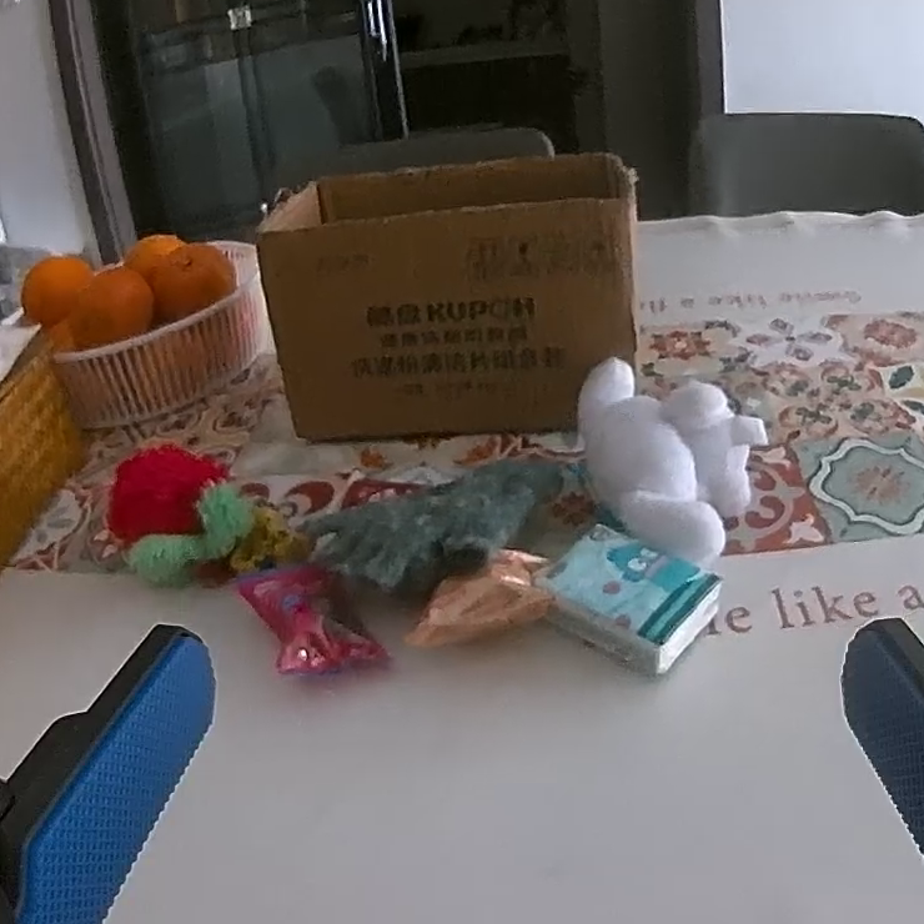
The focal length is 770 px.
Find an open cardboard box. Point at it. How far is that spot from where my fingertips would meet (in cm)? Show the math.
Where the fingertips would meet: pixel (532, 619), depth ≈ 12.9 cm
Open cardboard box: pixel (458, 321), depth ≈ 46.2 cm
Forward = object depth − fingertip depth = 46.2 − 12.9 = 33.3 cm
Right of the fingertips ≈ -4.2 cm
Down from the fingertips ≈ -8.8 cm
Distance = √(forward² + right² + down²) = √(33.3² + (-4.2)² + (-8.8)²) = 34.7 cm
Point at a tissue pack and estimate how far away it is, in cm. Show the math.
Location: (632, 597)
Opposite edges: (558, 560), (700, 634)
Size in pixels = √((700 − 558)² + (634 − 560)²) = 160 px
Physical size ≈ 7.4 cm
Distance from the camera = focal length × physical size ÷ size in pixels = 770 × 7.4 ÷ 160 = 35.6 cm
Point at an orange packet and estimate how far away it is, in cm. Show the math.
Location: (485, 608)
Opposite edges: (419, 619), (541, 580)
Size in pixels = √((541 − 419)² + (619 − 580)²) = 128 px
Physical size ≈ 5.8 cm
Distance from the camera = focal length × physical size ÷ size in pixels = 770 × 5.8 ÷ 128 = 34.9 cm
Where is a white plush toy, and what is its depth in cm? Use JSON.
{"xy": [664, 453], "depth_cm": 38.5}
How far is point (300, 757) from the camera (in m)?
0.296
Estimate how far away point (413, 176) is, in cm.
56.0
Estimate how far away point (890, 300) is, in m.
0.647
